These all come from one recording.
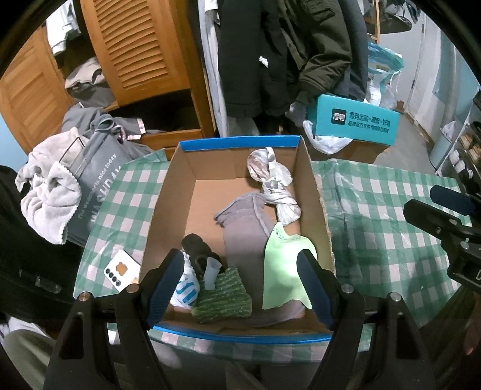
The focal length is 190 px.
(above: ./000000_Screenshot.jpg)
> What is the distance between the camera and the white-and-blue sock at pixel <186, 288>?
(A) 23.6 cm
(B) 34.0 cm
(A) 23.6 cm
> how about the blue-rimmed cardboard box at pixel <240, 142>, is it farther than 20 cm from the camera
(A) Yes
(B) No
(A) Yes
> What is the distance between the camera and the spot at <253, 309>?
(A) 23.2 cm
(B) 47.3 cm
(A) 23.2 cm
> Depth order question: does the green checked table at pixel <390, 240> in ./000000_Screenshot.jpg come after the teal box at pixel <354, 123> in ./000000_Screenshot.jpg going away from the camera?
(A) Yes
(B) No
(B) No
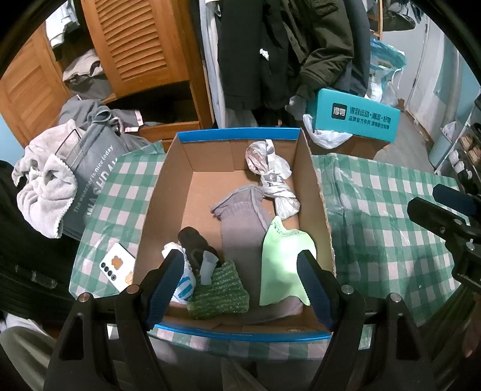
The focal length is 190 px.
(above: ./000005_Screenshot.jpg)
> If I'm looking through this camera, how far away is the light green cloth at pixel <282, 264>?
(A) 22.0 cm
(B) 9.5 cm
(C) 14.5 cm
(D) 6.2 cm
(A) 22.0 cm
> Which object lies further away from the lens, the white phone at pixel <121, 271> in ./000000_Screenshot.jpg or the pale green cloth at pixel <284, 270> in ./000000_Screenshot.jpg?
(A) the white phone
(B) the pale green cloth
(A) the white phone
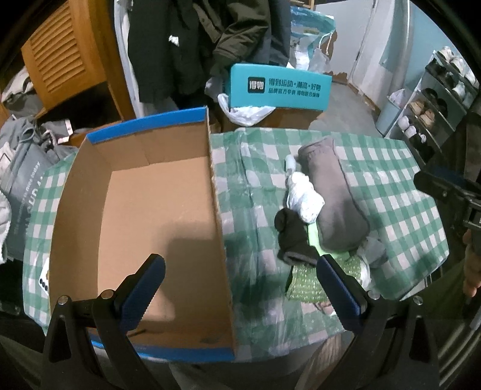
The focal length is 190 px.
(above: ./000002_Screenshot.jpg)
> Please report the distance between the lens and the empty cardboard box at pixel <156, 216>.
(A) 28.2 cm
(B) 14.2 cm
(A) 28.2 cm
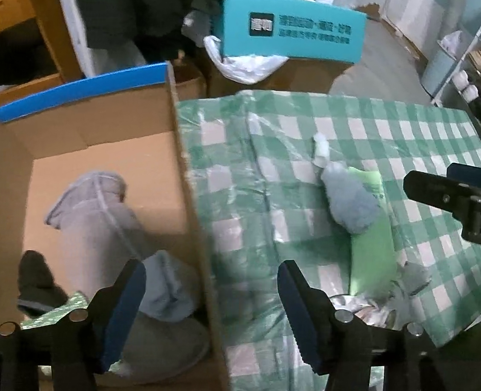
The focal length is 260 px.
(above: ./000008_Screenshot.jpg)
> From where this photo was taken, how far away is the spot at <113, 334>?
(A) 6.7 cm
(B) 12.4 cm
(A) 6.7 cm
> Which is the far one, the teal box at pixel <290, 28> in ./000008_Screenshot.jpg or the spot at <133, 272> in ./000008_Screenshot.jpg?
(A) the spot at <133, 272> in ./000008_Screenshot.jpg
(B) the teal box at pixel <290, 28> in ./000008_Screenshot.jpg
(B) the teal box at pixel <290, 28> in ./000008_Screenshot.jpg
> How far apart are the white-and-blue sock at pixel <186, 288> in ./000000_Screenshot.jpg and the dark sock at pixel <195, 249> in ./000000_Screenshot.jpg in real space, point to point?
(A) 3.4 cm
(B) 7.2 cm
(B) 7.2 cm
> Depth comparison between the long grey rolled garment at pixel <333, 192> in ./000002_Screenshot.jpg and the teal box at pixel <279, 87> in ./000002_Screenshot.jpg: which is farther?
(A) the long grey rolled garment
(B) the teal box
(B) the teal box
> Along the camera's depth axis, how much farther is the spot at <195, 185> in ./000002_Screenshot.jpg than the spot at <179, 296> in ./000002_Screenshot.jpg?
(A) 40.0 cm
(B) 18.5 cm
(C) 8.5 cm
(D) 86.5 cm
(C) 8.5 cm
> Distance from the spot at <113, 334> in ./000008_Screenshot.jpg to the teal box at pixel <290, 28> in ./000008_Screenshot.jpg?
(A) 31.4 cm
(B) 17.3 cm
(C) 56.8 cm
(C) 56.8 cm
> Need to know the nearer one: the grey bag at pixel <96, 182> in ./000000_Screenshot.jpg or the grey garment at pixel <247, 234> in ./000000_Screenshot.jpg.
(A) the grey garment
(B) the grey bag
(A) the grey garment
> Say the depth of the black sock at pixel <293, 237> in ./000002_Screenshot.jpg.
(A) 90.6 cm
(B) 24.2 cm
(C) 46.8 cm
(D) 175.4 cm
(B) 24.2 cm
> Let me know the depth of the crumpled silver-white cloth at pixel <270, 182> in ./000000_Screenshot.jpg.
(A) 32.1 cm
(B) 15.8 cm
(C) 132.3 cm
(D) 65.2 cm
(A) 32.1 cm
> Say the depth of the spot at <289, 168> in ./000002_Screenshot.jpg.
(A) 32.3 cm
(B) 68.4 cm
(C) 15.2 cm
(A) 32.3 cm
